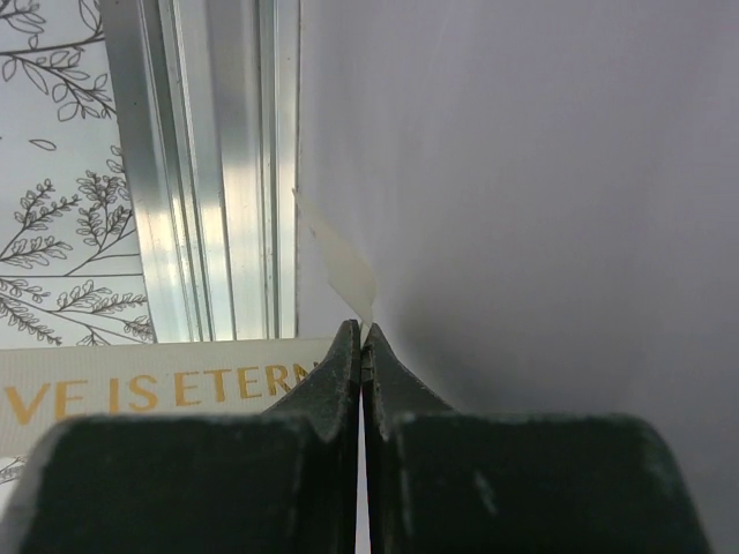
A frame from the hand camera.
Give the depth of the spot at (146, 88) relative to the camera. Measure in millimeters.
Approximately 129 millimeters.
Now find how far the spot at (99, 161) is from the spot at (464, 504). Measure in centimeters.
It comes to 14.2 centimeters.
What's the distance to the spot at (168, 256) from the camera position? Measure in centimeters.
Its depth is about 15.8 centimeters.
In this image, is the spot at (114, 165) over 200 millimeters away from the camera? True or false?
false
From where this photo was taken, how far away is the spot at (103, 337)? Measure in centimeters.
Maybe 16.1 centimeters.
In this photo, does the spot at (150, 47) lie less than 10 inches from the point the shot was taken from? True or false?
true
